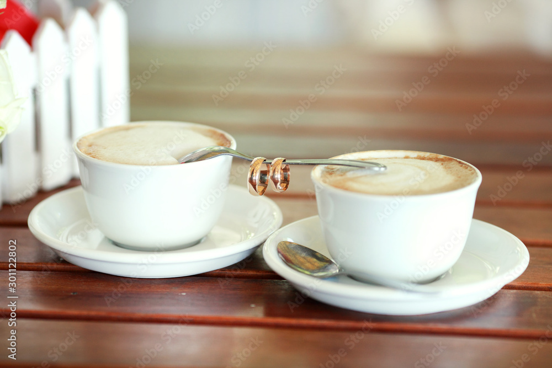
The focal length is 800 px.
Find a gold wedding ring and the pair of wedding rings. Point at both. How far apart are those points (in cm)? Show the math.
Gold wedding ring: pixel (258, 176), depth ~ 48.5 cm
Pair of wedding rings: pixel (267, 175), depth ~ 48.8 cm
Difference in the image plane ~ 0.6 cm
Depth difference = 48.8 - 48.5 = 0.3 cm
Straight-line distance = sqrt(difference in the image plane**2 + depth difference**2) = sqrt(0.6**2 + 0.3**2) = 0.7 cm
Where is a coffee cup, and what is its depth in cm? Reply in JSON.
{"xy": [397, 213], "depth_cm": 41.7}
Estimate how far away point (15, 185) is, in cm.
62.0
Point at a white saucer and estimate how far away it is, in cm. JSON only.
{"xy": [452, 288], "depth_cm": 41.3}
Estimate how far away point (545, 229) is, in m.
0.557
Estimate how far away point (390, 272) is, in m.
0.433
